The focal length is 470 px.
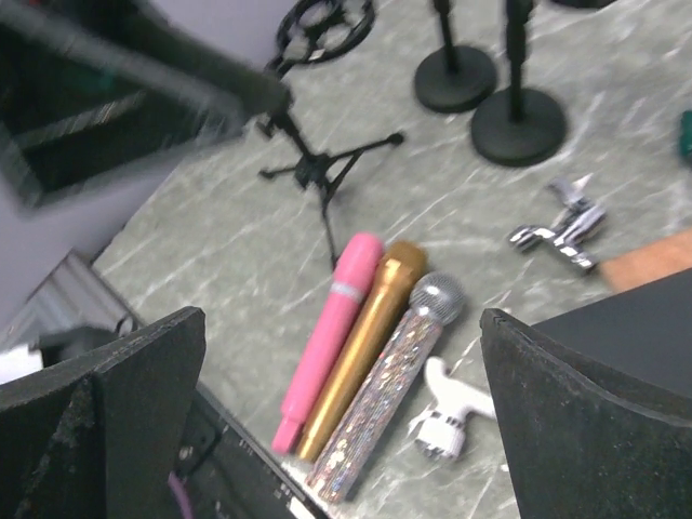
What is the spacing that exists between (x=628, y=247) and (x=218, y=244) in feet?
1.548

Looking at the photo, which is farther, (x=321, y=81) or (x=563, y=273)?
(x=321, y=81)

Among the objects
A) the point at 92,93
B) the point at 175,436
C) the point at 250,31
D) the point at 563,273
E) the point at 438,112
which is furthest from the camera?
the point at 250,31

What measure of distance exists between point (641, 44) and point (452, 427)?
1.604 ft

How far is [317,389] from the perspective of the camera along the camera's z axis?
461mm

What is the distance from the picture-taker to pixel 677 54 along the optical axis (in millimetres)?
512

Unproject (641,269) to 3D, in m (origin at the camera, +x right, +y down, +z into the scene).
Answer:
(0.269, 0.009, 0.418)

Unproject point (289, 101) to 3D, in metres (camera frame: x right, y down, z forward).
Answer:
(-0.031, -0.088, 0.260)

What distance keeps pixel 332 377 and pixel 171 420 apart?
34.5cm

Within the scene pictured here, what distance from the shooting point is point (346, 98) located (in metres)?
0.654

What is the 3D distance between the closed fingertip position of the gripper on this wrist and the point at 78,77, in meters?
0.127

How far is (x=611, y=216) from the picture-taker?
1.514ft

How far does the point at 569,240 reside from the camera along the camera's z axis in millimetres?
445

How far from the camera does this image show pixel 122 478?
9.9 cm

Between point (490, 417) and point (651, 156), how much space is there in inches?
12.44

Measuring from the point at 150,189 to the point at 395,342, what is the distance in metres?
0.478

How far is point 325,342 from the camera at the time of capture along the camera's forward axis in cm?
47.1

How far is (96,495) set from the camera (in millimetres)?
90

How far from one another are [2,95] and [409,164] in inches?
17.88

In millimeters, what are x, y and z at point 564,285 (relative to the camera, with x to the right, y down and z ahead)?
(212, 26, 448)

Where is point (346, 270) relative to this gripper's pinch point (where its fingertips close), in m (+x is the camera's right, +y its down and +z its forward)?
(0.003, -0.006, 0.337)

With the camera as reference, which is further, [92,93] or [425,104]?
[425,104]

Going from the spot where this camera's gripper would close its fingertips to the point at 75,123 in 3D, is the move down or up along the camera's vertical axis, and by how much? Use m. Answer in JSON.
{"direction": "up", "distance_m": 0.068}

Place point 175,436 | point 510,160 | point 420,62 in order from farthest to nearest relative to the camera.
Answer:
point 420,62
point 510,160
point 175,436

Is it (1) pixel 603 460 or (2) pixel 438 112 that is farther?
(2) pixel 438 112

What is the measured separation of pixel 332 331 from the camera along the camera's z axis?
47.4 centimetres

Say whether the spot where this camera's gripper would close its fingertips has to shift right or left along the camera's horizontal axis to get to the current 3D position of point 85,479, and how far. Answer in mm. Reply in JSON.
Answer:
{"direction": "left", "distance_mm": 45}
